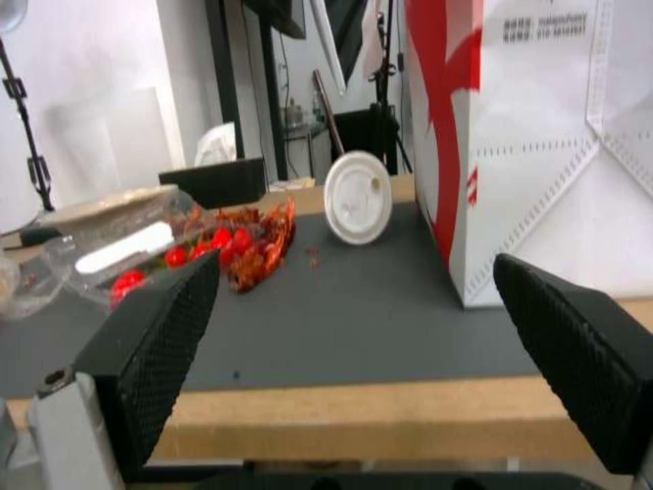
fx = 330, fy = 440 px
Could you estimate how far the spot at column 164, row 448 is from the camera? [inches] 8.6 inches
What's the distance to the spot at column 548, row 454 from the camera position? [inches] 7.1 inches
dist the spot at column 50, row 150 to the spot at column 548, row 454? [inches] 46.0 inches
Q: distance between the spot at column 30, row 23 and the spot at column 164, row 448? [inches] 39.9 inches
